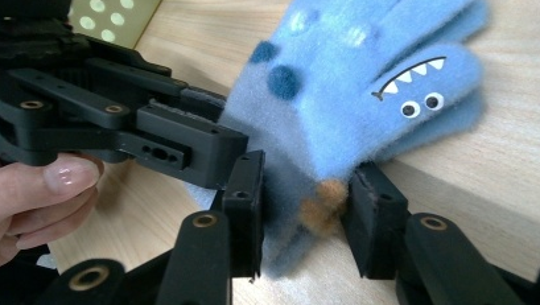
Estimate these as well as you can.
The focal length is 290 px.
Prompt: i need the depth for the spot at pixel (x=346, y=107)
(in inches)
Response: 4.2

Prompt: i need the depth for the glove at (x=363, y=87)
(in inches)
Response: 4.2

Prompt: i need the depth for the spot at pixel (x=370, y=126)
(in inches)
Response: 3.9

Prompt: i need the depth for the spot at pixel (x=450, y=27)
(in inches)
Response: 3.9

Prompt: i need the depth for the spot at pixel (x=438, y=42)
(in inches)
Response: 3.9

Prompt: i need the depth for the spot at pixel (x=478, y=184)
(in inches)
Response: 3.5

